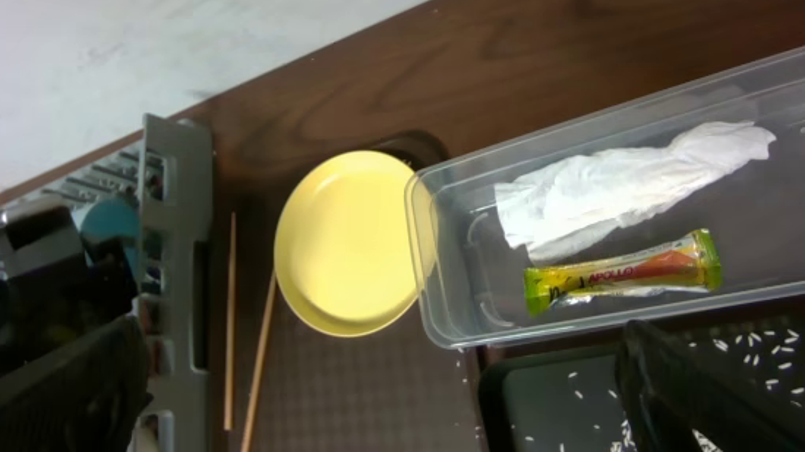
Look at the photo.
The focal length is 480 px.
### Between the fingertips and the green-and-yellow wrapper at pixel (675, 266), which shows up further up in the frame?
the green-and-yellow wrapper at pixel (675, 266)

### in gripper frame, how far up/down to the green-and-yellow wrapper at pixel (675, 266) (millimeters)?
down by 121 millimeters

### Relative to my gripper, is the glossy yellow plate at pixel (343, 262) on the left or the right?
left

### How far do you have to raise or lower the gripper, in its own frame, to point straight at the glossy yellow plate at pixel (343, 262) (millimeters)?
down by 204 millimeters

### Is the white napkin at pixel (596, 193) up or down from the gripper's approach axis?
down

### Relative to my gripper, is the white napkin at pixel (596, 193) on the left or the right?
right

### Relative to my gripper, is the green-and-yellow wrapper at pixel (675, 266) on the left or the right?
right

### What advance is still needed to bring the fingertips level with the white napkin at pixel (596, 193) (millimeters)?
approximately 263 millimeters

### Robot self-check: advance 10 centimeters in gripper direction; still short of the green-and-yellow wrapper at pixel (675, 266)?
yes

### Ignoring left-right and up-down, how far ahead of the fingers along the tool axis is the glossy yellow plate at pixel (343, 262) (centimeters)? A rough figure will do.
approximately 34 centimeters

